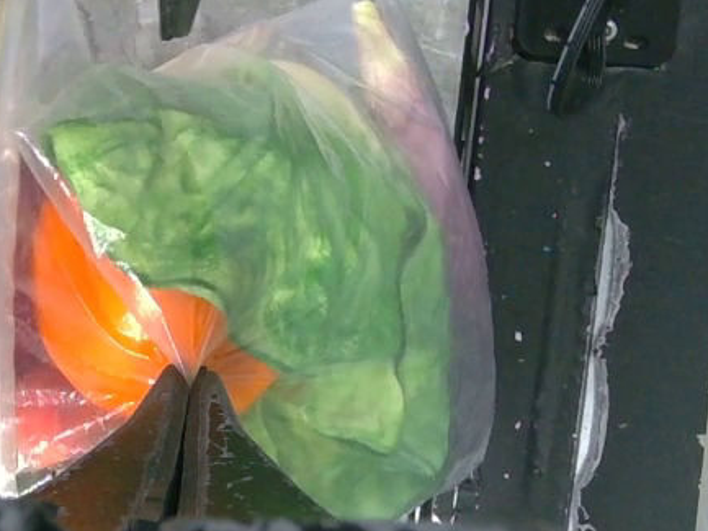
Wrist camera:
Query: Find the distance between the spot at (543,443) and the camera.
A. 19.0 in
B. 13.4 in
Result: B
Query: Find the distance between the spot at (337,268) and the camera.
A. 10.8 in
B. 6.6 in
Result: B
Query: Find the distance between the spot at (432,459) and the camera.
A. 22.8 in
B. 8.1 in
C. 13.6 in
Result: B
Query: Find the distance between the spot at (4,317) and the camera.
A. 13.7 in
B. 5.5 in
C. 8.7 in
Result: B
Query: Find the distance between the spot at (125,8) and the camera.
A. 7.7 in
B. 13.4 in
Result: B
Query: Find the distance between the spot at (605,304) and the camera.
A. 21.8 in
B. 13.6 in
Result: B
